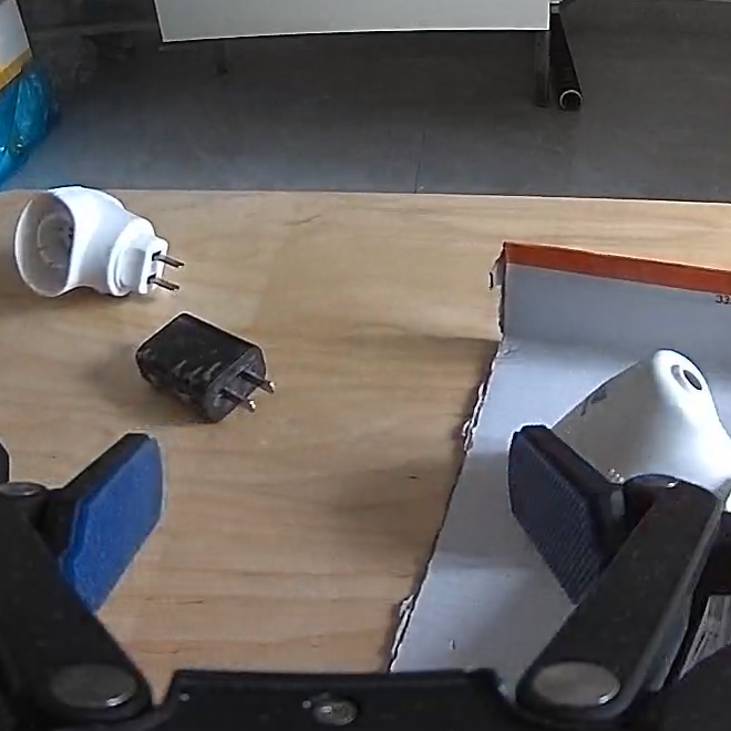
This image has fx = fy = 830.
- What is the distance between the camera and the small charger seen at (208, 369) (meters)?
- Maybe 0.327 meters.
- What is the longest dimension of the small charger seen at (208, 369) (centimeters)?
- About 5.0 centimeters.
